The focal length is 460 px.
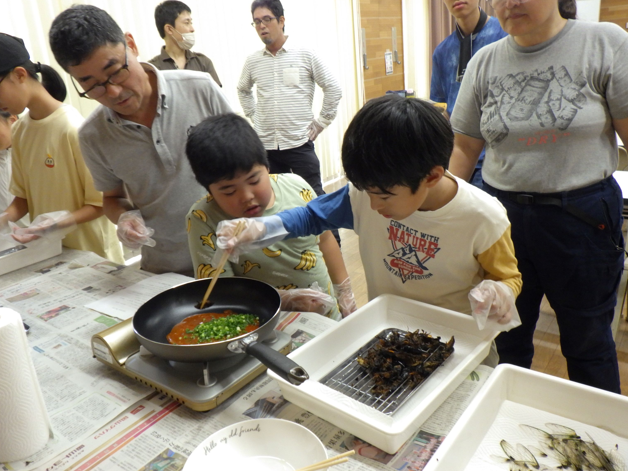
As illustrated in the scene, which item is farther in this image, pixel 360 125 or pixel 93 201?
pixel 93 201

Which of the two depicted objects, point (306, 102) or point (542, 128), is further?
point (306, 102)

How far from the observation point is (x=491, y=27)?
7.26 feet

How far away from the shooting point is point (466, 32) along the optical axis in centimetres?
224

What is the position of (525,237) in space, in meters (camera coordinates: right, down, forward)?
(0.73, 0.01, 1.60)

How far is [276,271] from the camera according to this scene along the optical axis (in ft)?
5.01

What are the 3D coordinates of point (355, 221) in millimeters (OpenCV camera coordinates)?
(126, -43, 1379)

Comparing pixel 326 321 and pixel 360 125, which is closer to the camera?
pixel 360 125

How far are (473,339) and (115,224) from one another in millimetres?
1381

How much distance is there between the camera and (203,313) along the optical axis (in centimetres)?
125

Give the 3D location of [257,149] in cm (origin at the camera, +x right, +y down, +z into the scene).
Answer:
(-17, -26, 139)

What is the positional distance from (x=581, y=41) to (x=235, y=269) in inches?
51.3

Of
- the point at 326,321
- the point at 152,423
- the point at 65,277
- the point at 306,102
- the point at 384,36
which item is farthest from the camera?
the point at 384,36

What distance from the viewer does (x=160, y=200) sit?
5.63 feet

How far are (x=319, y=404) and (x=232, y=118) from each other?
0.93 meters

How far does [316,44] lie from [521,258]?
4.11 metres

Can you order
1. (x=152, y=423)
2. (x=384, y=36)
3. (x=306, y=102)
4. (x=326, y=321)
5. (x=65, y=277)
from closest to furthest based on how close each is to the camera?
(x=152, y=423)
(x=326, y=321)
(x=65, y=277)
(x=306, y=102)
(x=384, y=36)

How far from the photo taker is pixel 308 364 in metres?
1.05

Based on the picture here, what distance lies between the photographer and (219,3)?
387 centimetres

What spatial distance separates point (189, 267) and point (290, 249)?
521 mm

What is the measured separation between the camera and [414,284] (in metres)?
1.30

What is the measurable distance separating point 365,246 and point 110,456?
0.85 meters

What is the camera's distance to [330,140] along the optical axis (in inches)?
217
